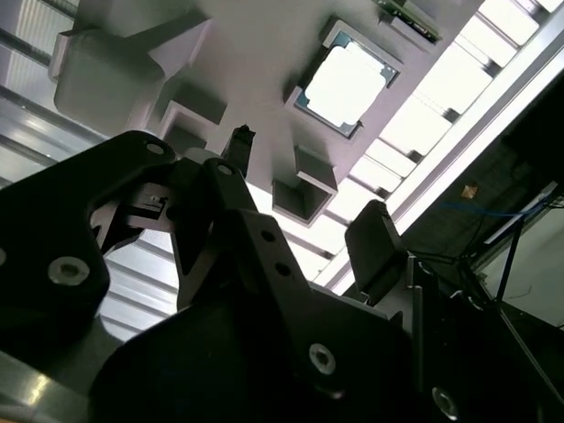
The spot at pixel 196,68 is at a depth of 0.243 m.
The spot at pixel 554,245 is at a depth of 1.201 m.
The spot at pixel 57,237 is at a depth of 0.067 m.
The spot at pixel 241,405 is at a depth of 0.059 m.
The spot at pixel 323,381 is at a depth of 0.061 m.
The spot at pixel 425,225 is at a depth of 1.311 m.
